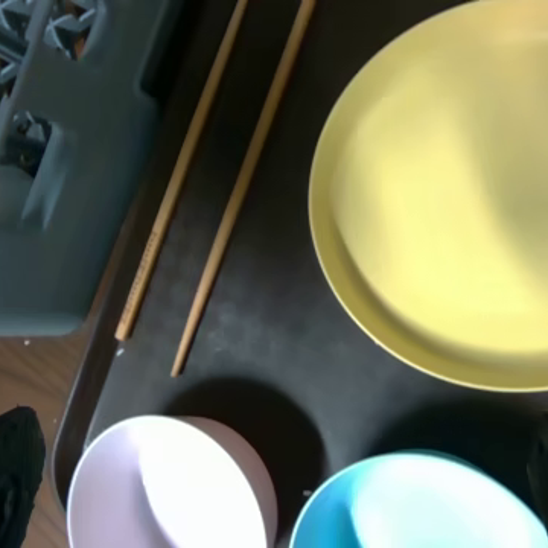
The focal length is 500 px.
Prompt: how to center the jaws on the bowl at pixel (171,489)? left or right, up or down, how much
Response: Left by 66 mm; down by 171 mm.

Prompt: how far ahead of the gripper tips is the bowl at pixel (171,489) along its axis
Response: 143 mm.

